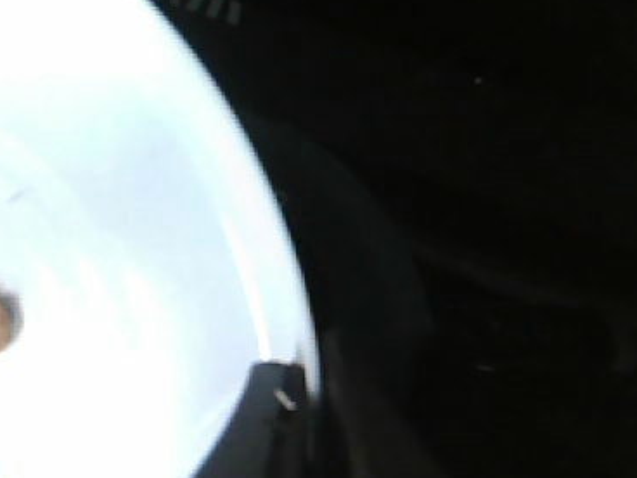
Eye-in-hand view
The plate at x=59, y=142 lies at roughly 13.8 cm from the camera.
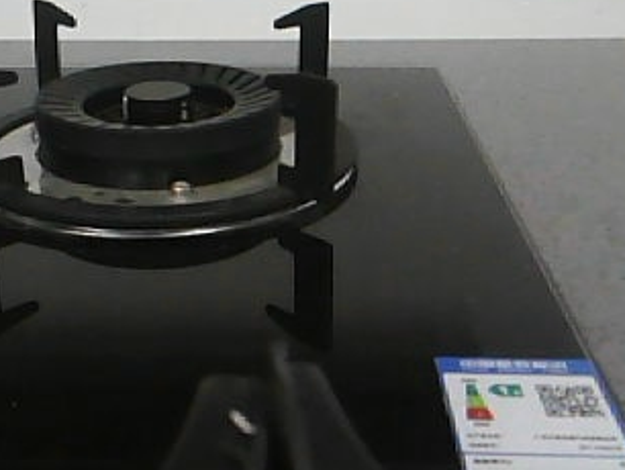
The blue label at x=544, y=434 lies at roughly 27.1 cm from the camera.
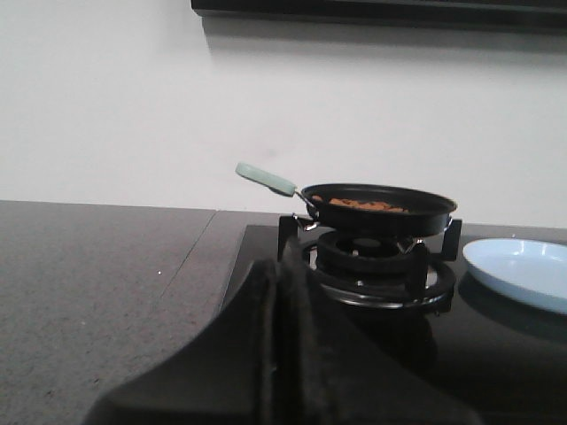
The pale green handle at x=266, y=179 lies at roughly 42.2 cm from the camera.
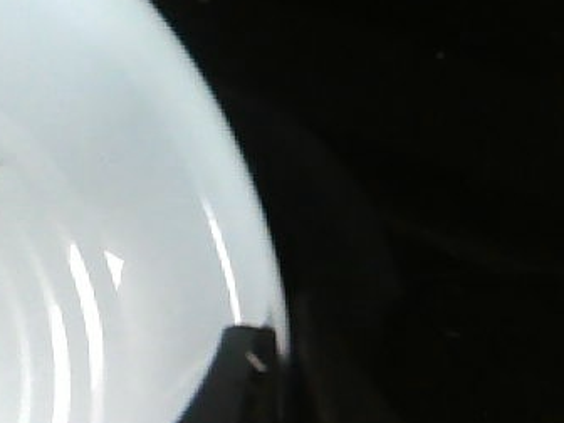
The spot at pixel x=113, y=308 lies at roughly 13.6 cm from the camera.
